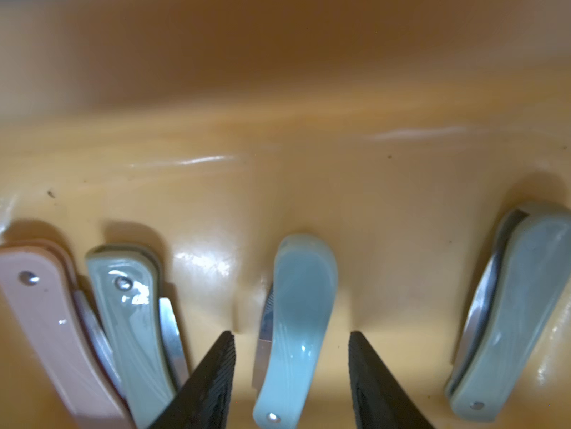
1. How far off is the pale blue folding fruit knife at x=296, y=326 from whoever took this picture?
Roughly 9.1cm.
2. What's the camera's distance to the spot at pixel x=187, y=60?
Roughly 7.1cm.
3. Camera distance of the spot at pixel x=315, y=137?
Roughly 7.8cm.
